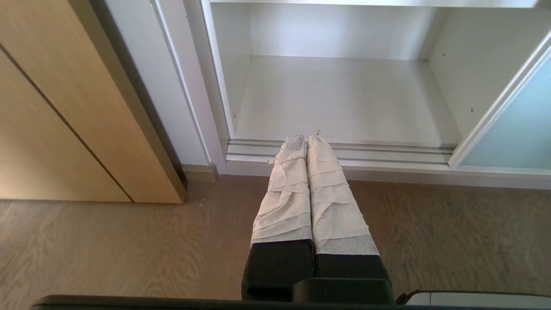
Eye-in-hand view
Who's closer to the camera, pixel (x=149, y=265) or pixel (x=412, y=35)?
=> pixel (x=149, y=265)
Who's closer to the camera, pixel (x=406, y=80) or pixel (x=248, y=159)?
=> pixel (x=248, y=159)
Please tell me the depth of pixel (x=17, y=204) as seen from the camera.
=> about 89.5 cm
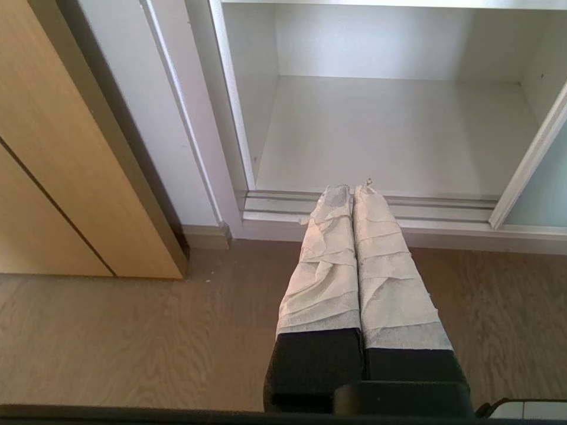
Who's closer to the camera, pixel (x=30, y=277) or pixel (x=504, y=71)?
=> pixel (x=30, y=277)
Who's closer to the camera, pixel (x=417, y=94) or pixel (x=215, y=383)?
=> pixel (x=215, y=383)
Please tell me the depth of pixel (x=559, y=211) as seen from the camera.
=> about 78.4 cm
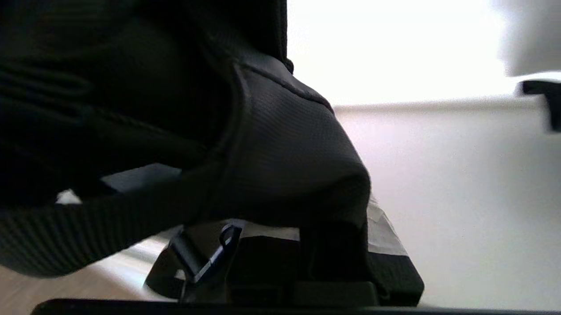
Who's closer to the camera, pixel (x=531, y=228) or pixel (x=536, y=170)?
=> pixel (x=531, y=228)
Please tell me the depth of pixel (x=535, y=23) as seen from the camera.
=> about 51.5 cm
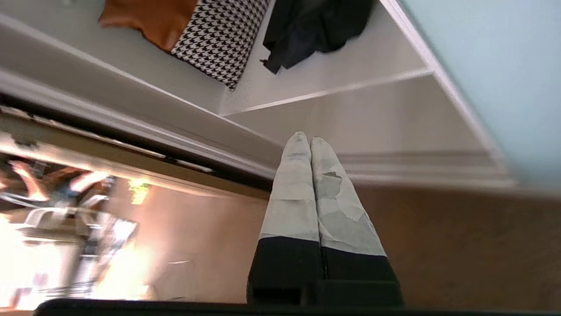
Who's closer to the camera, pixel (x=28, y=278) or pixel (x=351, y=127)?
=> pixel (x=351, y=127)
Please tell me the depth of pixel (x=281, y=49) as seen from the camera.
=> about 67.9 cm
